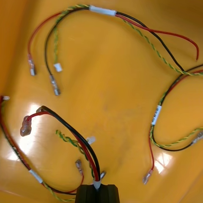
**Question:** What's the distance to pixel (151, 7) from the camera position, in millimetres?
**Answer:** Roughly 163 mm.

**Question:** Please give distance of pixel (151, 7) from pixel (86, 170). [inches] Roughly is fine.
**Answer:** That's roughly 8 in.

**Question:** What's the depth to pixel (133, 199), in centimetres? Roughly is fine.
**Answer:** About 23 cm from the camera.

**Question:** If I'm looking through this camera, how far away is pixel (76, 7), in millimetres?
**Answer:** 158 mm, roughly.

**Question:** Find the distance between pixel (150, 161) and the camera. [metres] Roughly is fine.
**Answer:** Maybe 0.21 m.

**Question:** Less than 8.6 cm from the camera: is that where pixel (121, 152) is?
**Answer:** No

